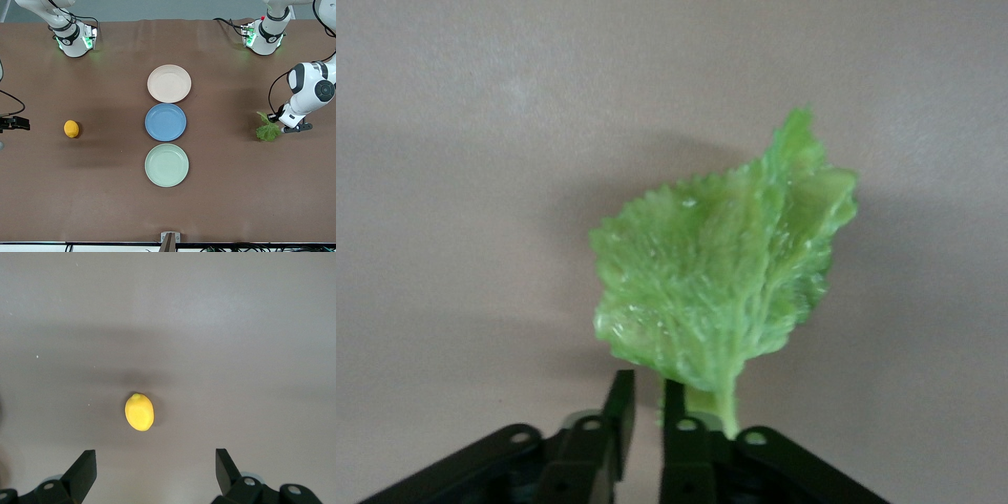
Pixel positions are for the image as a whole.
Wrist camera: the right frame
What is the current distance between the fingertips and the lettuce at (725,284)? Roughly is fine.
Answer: 7 centimetres
